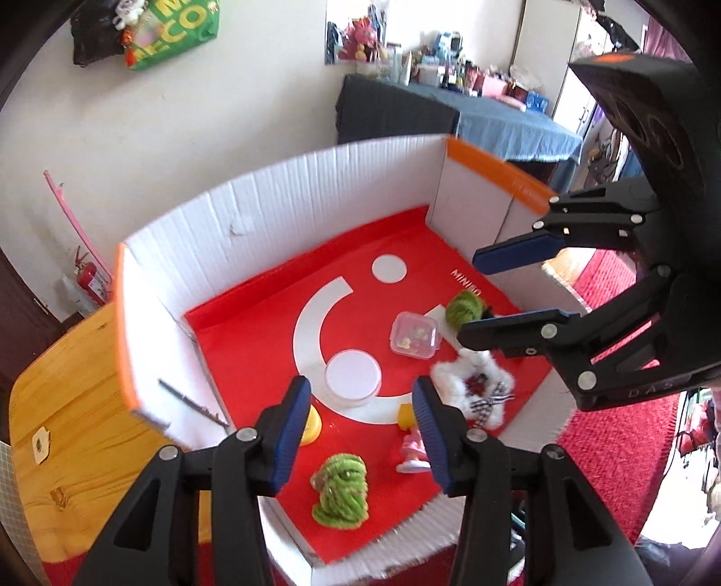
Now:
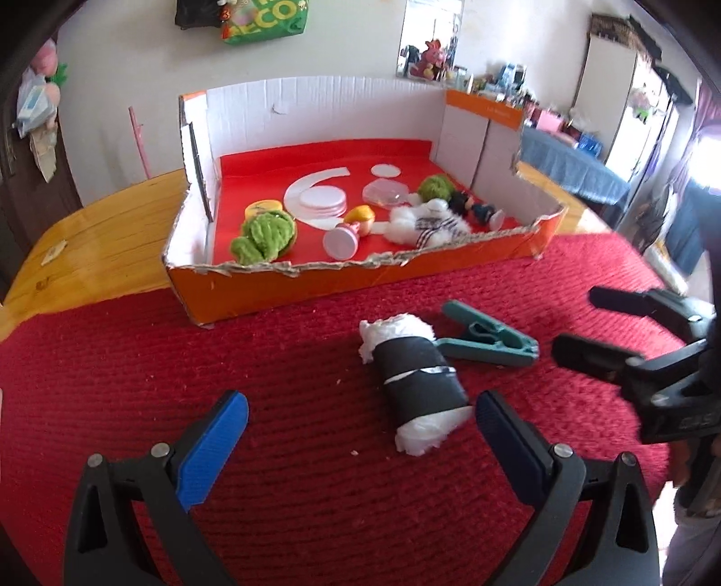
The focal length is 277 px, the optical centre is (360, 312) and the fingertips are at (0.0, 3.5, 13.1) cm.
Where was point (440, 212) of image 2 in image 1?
[486, 366]
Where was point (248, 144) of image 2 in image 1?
[213, 287]
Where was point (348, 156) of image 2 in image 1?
[339, 257]
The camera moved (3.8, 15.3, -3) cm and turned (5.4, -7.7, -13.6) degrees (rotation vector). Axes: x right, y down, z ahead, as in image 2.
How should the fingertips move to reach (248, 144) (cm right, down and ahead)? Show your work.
Match in image 1: (213, 287)
Lens distortion: too large to triangulate
Estimated depth ≈ 23.3 cm
Right of the camera ≈ -11.8 cm
Down from the camera ≈ -17.6 cm
From the fingertips = (right, down, depth) − fingertips = (-11.8, -17.6, 23.3) − (0.0, 3.5, 13.1) = (-11.8, -21.1, 10.2) cm
Is that point where the fingertips would close? no
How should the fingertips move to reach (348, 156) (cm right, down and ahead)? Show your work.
Match in image 1: (339, 257)
Lens distortion: too large to triangulate
Estimated depth ≈ 28.3 cm
Right of the camera ≈ -1.5 cm
Down from the camera ≈ -18.0 cm
From the fingertips = (right, down, depth) − fingertips = (-1.5, -18.0, 28.3) − (0.0, 3.5, 13.1) = (-1.5, -21.5, 15.2) cm
Is that point where the fingertips would close? no
